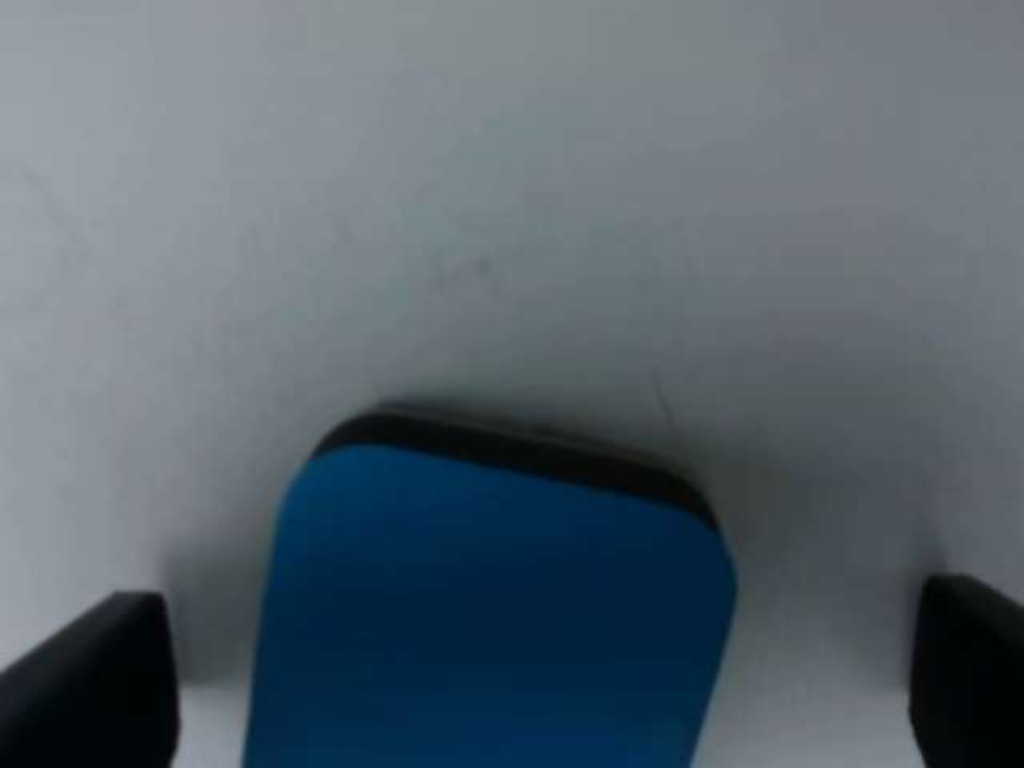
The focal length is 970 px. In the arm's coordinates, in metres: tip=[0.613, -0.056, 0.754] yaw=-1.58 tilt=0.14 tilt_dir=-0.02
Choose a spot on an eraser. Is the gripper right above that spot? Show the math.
Eraser: at (498, 608)
Going straight down, the gripper lands at: (535, 630)
Gap right in the image ≈ -0.005 m
Gap up in the image ≈ 0.006 m
Image right, in the arm's axes = (cos(yaw), sin(yaw)) = (cos(-1.58), sin(-1.58)) = (-0.009, -1.000)
Image up, in the arm's axes = (-sin(yaw), cos(yaw)) = (1.000, -0.009)
Move = gap right × image right + gap up × image up = -0.005 × (-0.009, -1.000) + 0.006 × (1.000, -0.009) = (0.006, 0.005) m
Target = tip + move = (0.613, -0.056) + (0.006, 0.005) = (0.619, -0.051) m
Distance to move = √(0.006² + 0.005²) = 0.008 m
Lined up (within 0.02 m)? 0.008 < 0.02, so yes
